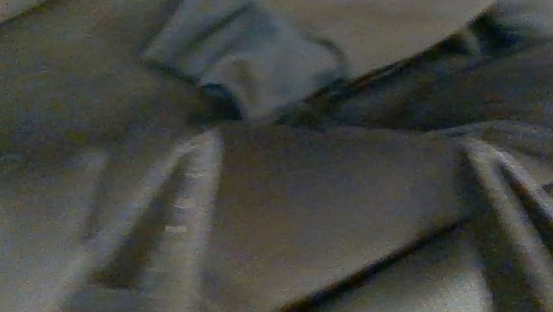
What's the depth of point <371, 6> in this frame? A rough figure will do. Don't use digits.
ten inches
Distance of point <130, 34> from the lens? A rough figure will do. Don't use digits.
eight inches
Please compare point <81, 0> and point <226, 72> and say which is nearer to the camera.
point <81, 0>
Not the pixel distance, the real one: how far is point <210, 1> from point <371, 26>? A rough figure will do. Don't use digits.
three inches
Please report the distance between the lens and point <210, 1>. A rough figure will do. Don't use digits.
nine inches
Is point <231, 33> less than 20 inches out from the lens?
yes
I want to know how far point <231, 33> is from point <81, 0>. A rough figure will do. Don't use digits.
three inches
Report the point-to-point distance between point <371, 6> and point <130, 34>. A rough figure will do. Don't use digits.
five inches
